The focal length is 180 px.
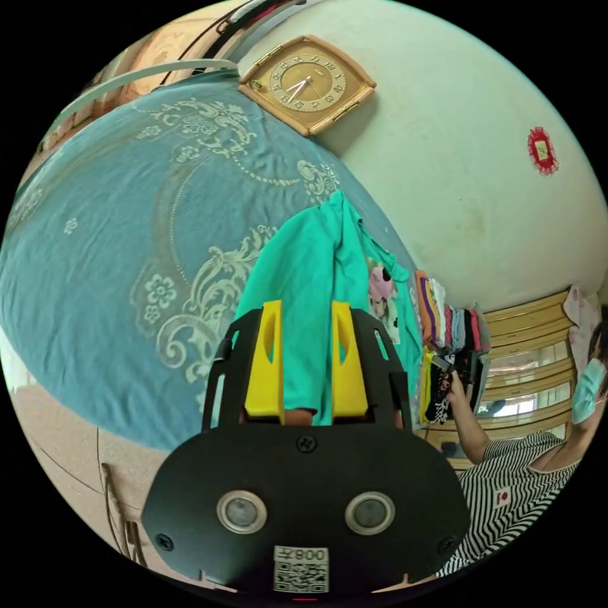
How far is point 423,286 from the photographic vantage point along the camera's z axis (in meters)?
1.041

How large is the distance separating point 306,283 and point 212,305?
19.4cm

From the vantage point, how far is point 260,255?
0.315 meters

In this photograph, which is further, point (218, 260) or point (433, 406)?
point (433, 406)

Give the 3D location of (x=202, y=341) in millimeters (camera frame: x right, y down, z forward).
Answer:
(-149, 46, 227)

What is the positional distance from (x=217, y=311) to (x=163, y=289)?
0.087m

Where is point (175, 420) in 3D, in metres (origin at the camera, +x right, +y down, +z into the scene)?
(-0.175, 0.149, 0.170)

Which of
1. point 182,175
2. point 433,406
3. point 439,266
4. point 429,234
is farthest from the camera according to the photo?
point 439,266

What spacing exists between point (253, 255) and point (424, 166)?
98.9 cm

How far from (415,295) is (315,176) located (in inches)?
35.56

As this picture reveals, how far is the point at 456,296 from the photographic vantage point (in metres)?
1.403

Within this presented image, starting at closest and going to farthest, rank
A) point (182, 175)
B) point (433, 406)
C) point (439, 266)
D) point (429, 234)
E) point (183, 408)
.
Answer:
point (183, 408), point (182, 175), point (433, 406), point (429, 234), point (439, 266)

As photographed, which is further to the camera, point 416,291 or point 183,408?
point 416,291

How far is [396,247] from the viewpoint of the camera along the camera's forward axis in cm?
92.5

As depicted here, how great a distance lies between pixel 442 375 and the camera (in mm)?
792

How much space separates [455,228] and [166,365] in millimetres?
1462

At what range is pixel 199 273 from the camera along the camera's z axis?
0.241 metres

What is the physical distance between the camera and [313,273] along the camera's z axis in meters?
0.389

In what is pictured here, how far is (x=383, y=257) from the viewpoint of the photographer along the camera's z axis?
71.2 cm

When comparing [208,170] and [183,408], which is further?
[208,170]

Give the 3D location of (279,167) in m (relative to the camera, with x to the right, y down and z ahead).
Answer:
(-0.080, -0.402, 0.413)

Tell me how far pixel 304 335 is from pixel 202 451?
29.1 cm

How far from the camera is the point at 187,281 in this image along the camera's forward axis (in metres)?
0.227
